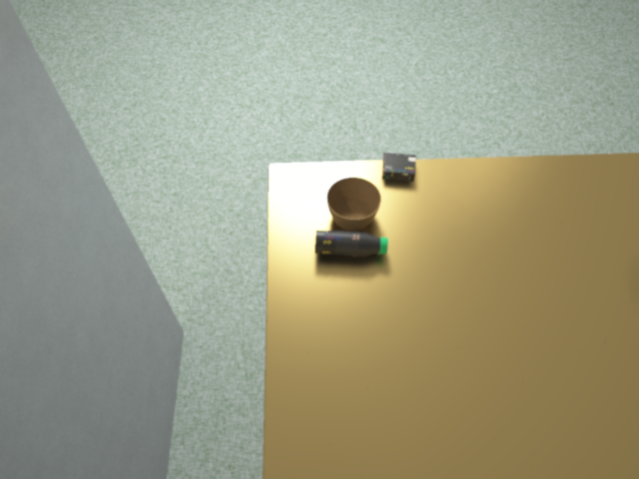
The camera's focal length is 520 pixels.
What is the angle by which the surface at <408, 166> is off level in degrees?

0

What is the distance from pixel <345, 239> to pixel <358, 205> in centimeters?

12.0

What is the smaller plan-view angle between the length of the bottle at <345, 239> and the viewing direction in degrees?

86

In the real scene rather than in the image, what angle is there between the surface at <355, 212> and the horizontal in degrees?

0

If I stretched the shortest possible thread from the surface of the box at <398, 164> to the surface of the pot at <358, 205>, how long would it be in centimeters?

6.1

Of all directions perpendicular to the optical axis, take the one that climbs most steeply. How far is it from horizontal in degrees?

34

